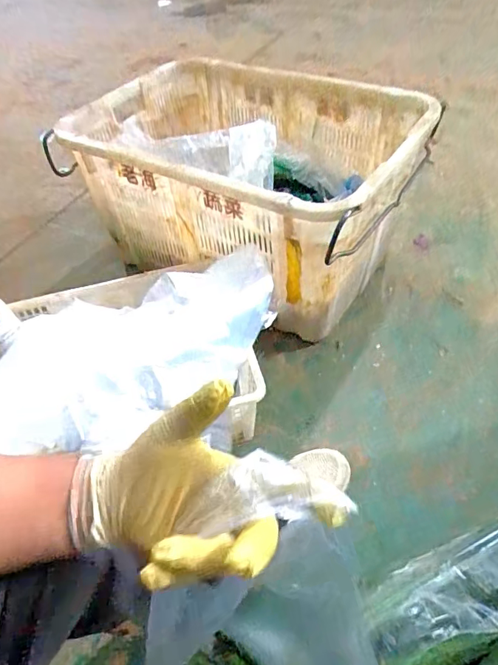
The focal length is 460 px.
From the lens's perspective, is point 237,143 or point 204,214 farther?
point 237,143

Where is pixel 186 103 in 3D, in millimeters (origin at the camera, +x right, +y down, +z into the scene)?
(-166, -602, 1209)

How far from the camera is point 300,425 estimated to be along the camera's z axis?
834 millimetres

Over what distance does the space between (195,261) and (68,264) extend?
0.613 m

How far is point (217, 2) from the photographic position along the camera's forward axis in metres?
2.246

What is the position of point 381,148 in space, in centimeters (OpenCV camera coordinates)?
(29.8, -41.6, 103.7)

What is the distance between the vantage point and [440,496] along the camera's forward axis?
2.480 ft

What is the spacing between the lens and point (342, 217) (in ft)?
2.221

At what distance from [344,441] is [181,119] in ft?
3.231

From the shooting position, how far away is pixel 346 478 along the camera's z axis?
2.423 feet

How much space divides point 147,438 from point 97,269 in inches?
38.72

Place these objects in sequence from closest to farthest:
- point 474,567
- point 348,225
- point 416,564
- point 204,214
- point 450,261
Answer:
point 474,567 → point 416,564 → point 348,225 → point 204,214 → point 450,261

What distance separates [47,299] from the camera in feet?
2.863

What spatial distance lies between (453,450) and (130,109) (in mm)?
1073

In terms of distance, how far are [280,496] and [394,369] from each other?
674 millimetres

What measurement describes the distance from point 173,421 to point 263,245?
578 millimetres

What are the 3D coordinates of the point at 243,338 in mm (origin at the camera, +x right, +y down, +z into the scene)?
(-8, 9, 730)

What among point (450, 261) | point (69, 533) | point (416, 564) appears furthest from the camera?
point (450, 261)

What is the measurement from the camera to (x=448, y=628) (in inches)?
19.05

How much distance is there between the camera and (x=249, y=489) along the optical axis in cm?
30.1

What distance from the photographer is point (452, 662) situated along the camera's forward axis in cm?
51.3

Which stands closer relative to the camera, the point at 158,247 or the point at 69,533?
the point at 69,533

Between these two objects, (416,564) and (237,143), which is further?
(237,143)
